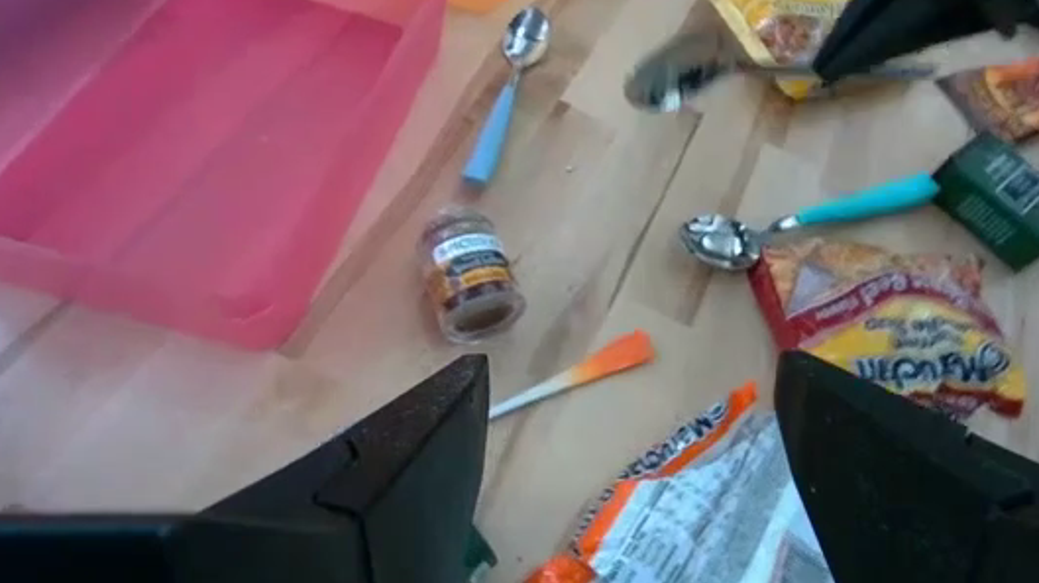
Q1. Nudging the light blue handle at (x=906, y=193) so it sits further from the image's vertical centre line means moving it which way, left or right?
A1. right

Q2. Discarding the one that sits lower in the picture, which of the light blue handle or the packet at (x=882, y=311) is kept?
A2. the light blue handle

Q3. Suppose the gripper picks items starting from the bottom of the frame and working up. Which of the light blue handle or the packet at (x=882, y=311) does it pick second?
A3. the light blue handle

